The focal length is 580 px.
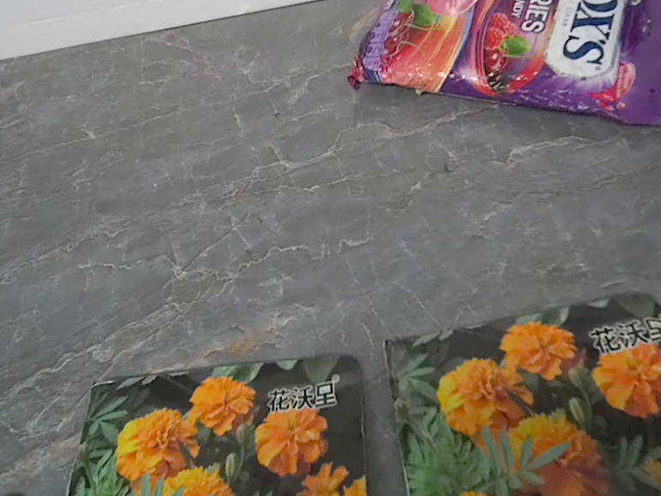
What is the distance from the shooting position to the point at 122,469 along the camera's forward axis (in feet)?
0.730

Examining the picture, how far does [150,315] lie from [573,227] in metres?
0.194

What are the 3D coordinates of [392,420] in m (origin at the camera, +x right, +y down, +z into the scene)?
(0.022, 0.058, 0.220)

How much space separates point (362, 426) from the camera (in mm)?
214

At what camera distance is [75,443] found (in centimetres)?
23.8

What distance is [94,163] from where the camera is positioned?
34.6 centimetres

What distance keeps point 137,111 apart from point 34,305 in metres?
0.142

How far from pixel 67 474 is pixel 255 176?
0.513ft

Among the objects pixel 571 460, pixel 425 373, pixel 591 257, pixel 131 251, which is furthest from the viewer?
pixel 131 251

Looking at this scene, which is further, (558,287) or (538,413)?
(558,287)

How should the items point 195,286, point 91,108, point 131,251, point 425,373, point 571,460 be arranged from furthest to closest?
point 91,108 → point 131,251 → point 195,286 → point 425,373 → point 571,460

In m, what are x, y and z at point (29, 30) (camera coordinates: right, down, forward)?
(-0.264, -0.178, 0.482)

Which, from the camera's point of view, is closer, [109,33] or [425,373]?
[425,373]

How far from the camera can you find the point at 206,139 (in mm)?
342

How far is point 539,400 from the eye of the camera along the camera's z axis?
209mm

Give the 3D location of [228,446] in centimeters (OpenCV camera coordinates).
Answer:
(-3.9, 6.8, 22.2)

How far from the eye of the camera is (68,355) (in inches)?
10.36

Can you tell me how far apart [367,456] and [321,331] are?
0.052m

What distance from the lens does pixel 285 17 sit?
16.28 inches

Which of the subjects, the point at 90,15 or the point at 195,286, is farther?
the point at 90,15

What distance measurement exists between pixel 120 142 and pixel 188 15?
0.164 m

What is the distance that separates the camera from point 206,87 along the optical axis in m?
0.375

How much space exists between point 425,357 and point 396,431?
2.8cm
